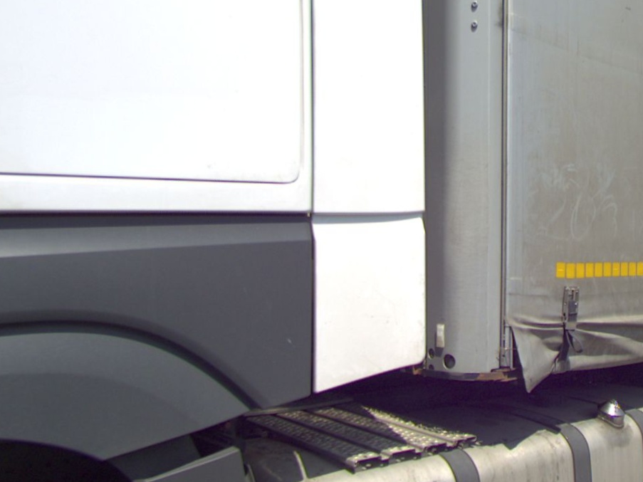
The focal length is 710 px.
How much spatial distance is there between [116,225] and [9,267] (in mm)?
212

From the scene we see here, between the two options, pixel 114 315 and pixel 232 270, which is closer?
pixel 114 315

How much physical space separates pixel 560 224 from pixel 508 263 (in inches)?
12.6

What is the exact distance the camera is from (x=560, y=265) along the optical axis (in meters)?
2.30

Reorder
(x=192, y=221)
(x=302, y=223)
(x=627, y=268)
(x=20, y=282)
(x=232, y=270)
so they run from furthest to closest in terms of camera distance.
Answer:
1. (x=627, y=268)
2. (x=302, y=223)
3. (x=232, y=270)
4. (x=192, y=221)
5. (x=20, y=282)

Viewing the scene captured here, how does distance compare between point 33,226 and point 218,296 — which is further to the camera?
point 218,296

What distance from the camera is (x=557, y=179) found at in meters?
2.19

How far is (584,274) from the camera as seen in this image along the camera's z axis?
7.72 ft

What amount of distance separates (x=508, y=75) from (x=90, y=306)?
1550 millimetres

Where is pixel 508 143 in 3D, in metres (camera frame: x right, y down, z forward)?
(0.53, -0.27, 1.96)

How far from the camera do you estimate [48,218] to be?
151 centimetres

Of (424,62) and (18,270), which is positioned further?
(424,62)

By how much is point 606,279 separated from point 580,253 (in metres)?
0.29

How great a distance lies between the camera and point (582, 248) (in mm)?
2390

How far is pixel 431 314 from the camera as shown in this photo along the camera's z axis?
2664 millimetres

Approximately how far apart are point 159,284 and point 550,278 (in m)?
1.27

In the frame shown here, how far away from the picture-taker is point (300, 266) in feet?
5.58

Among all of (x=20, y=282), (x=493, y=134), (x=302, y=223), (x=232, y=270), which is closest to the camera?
(x=20, y=282)

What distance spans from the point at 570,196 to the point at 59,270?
1.60 meters

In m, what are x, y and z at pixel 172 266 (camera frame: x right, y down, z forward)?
(-0.31, 0.05, 1.59)

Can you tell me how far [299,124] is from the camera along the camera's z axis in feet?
5.64

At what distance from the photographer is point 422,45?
6.22 feet

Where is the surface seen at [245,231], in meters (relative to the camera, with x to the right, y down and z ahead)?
(-0.17, -0.02, 1.67)
